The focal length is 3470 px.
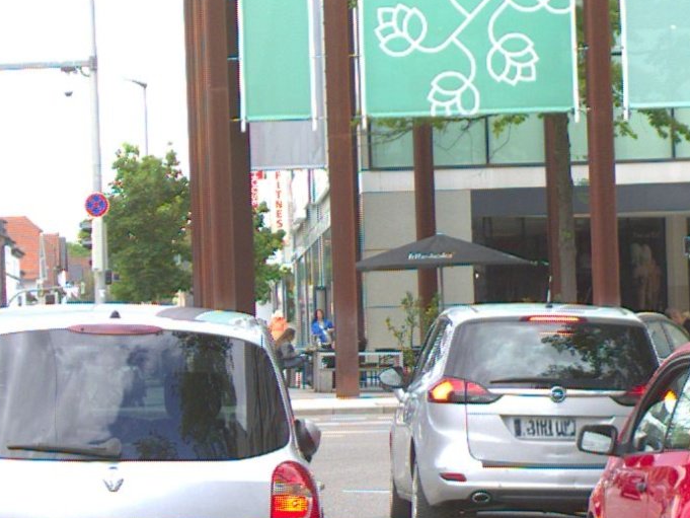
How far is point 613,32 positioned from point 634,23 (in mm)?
3512

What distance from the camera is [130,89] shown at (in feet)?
192

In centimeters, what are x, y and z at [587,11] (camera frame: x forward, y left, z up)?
(5845, -405, 412)

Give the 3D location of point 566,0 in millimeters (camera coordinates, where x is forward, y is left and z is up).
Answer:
(58460, -3715, 4292)

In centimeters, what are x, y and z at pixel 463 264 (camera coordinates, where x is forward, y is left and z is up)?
(6967, -238, -10)

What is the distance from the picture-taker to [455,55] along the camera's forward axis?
58.3m

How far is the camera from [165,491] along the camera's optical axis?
40.2 ft

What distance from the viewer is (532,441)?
75.7 feet

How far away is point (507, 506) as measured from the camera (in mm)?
23947

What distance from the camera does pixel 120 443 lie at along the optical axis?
1236 centimetres

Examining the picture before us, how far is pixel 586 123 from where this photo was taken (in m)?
64.5

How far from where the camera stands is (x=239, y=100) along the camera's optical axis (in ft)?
190

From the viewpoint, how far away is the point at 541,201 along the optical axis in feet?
247
